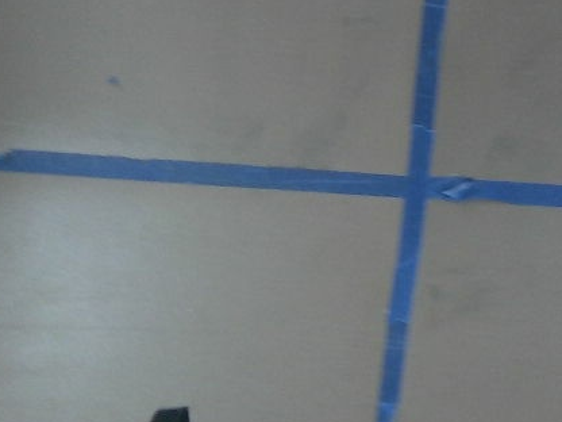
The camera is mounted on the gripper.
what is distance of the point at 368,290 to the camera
0.279 metres
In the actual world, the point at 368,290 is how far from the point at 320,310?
0.023 metres
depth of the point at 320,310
0.281 metres
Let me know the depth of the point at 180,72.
0.265 metres
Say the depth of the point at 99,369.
0.291 metres
